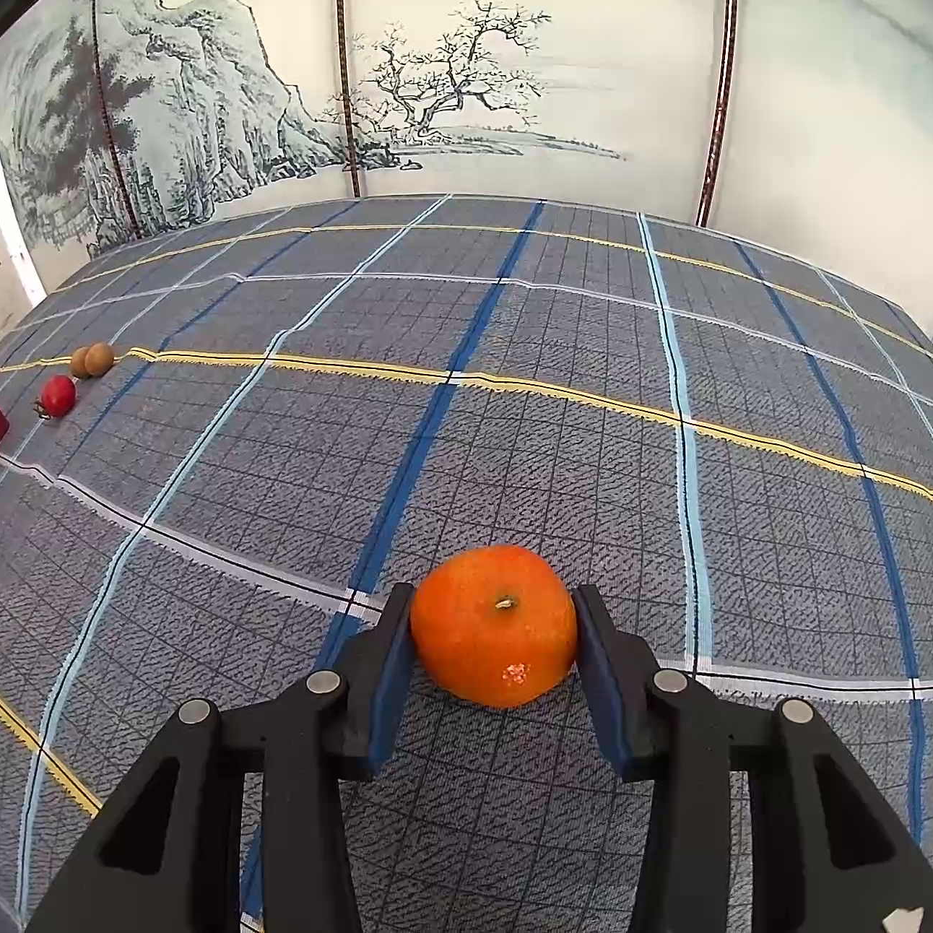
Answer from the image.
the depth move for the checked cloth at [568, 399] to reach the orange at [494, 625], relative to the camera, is closer
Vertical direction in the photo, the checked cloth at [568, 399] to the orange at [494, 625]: down.
